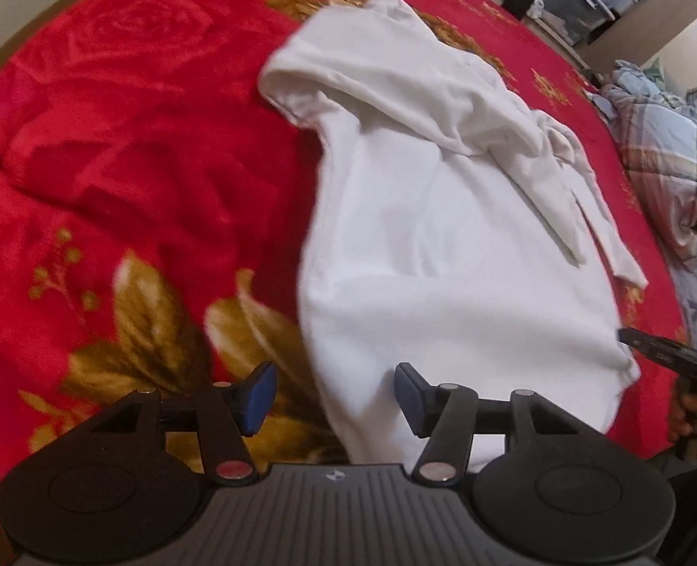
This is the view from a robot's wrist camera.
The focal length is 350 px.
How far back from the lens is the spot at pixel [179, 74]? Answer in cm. 20.7 cm.
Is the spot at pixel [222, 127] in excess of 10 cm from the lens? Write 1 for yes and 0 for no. 1
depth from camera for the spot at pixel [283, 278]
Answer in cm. 19.3 cm.
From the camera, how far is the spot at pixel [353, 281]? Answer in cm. 17.8 cm.
